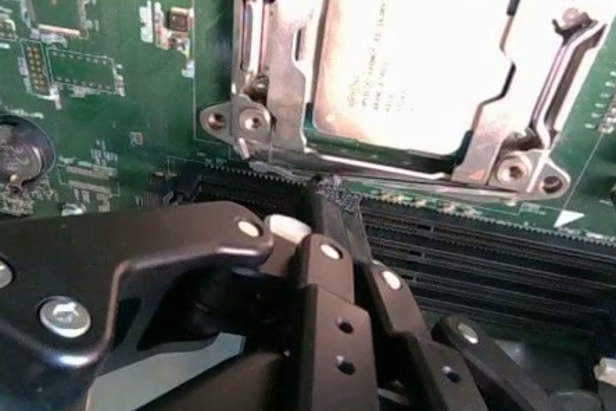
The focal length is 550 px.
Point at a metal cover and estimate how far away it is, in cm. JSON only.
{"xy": [278, 56], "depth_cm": 13.4}
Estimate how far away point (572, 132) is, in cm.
13.8
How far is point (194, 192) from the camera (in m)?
0.17
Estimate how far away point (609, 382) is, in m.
0.16
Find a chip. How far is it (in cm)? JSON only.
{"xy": [416, 49], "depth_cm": 12.6}
